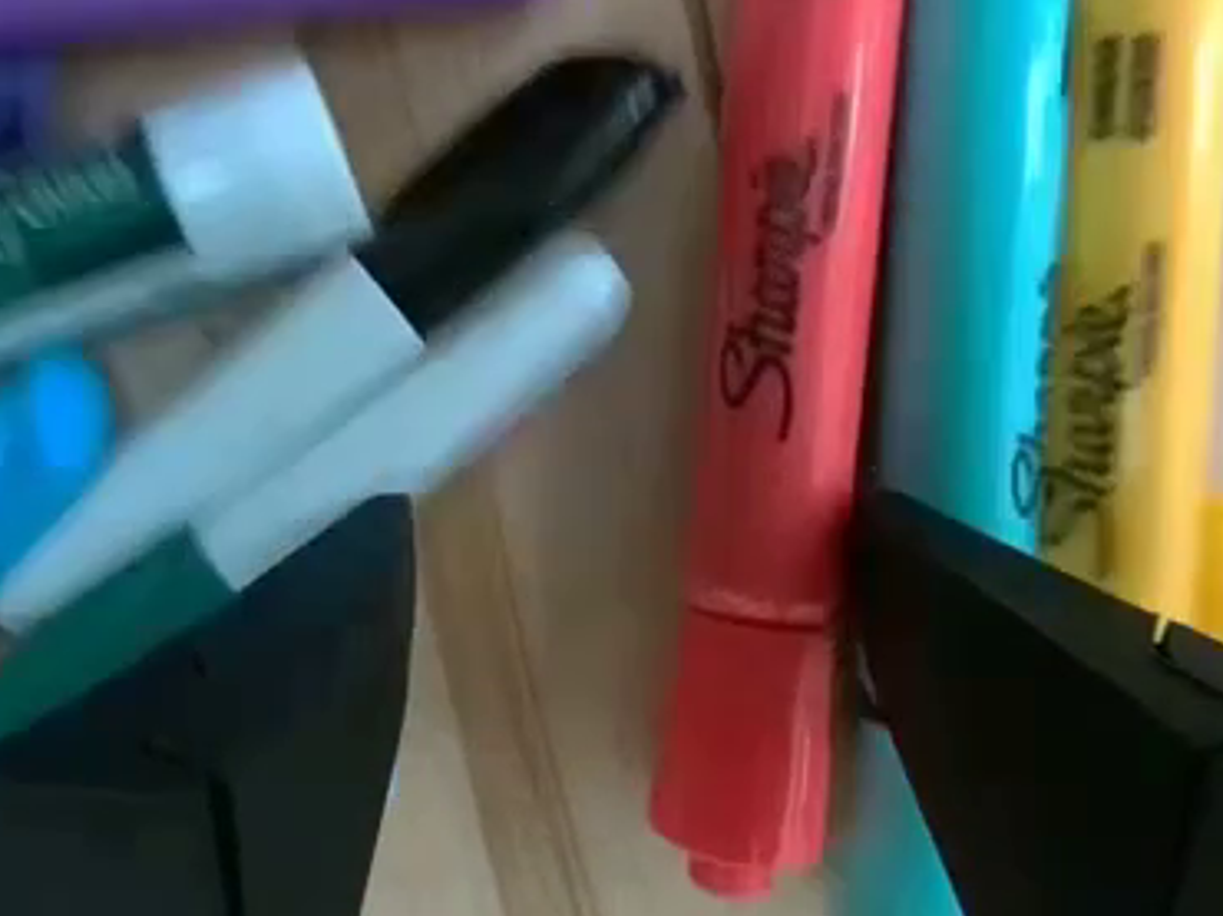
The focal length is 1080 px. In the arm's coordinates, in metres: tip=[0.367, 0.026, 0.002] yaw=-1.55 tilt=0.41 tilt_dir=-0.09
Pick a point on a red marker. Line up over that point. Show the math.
Red marker: pixel (758, 375)
Going straight down, the gripper lands at: (642, 538)
Offset right in the picture ≈ 0.009 m
Offset up in the picture ≈ 0.017 m
Picture right, in the arm's axes = (cos(yaw), sin(yaw)) = (cos(-1.55), sin(-1.55)) = (0.021, -1.000)
Picture up, in the arm's axes = (-sin(yaw), cos(yaw)) = (1.000, 0.021)
Move = offset right × picture right + offset up × picture up = 0.009 × (0.021, -1.000) + 0.017 × (1.000, 0.021) = (0.017, -0.009) m
New position = tip + move = (0.367, 0.026) + (0.017, -0.009) = (0.384, 0.017) m
Distance to move = √(0.017² + (-0.009)²) = 0.019 m
Lined up already (within 0.02 m)? 0.019 < 0.02, so yes
